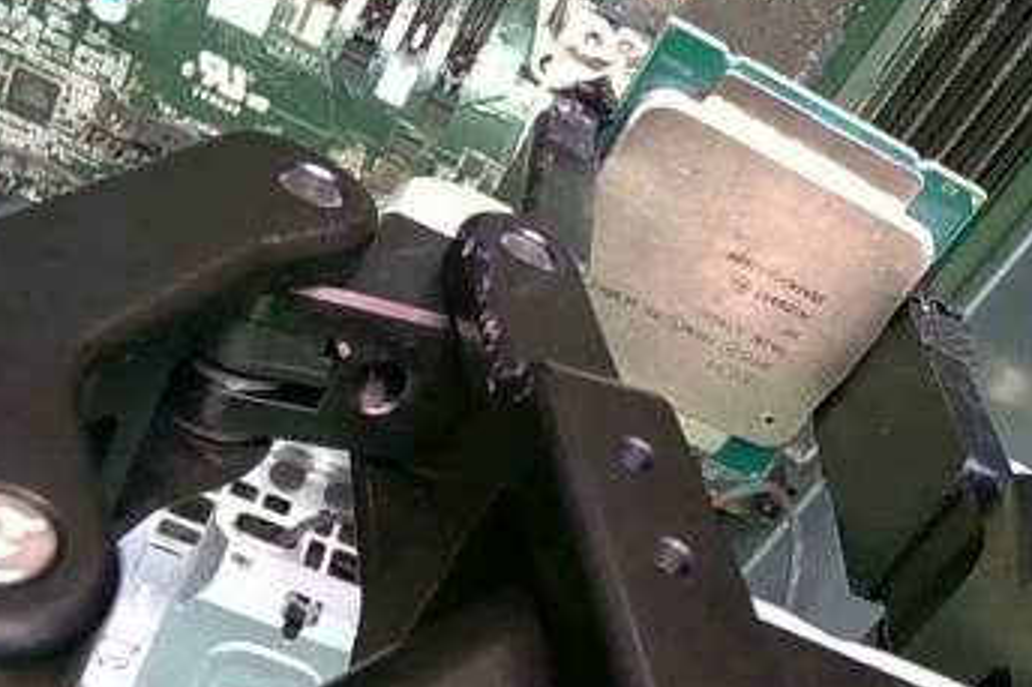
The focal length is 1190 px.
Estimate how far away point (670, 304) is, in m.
0.15
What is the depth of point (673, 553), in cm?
8.1
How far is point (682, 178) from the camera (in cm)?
13.9
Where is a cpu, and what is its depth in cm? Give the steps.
Location: (763, 268)
Endpoints: (597, 168), (881, 335)
Apparent span = sqrt((881 - 597)**2 + (335 - 168)**2) = 329 px
Physical span ~ 4.2 cm
Depth = focal length * physical span / apparent span = 1190 * 4.2 / 329 = 15.2 cm
